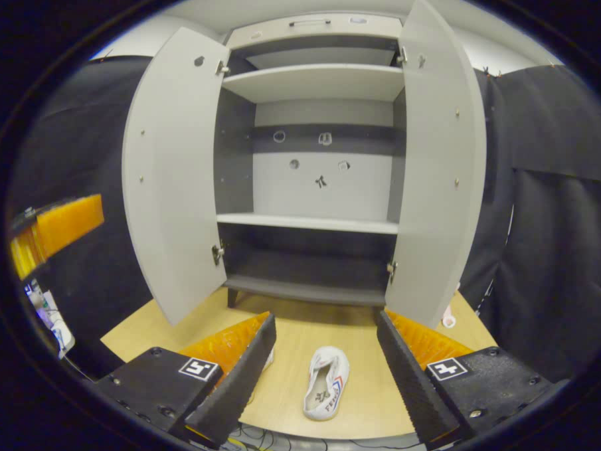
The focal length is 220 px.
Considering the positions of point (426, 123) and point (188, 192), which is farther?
point (188, 192)

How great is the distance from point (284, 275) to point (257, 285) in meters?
0.093

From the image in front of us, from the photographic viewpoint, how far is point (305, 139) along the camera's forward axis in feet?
2.214

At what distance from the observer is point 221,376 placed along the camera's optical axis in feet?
0.227

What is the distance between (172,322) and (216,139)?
0.512 metres

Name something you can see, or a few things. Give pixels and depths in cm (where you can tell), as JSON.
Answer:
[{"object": "wooden floor", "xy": [149, 327]}, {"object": "cabinet", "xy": [309, 222], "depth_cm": 49.1}, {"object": "white shoe", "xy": [327, 381]}]

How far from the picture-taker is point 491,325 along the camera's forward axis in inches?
27.86

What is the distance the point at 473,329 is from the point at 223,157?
0.958 meters

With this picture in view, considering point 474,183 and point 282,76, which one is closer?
point 474,183

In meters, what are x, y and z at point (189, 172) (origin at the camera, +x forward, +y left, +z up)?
(0.411, 0.248, 0.134)

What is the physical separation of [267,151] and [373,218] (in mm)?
464

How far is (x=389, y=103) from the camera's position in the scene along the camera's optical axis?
56.7 centimetres

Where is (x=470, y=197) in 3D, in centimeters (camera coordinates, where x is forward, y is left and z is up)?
(15.9, -16.7, 3.4)

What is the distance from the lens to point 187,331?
0.474 m

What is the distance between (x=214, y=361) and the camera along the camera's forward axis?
0.081 m

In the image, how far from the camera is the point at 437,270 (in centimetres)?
22.5

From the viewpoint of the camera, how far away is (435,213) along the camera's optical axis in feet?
0.802

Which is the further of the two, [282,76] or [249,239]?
[249,239]
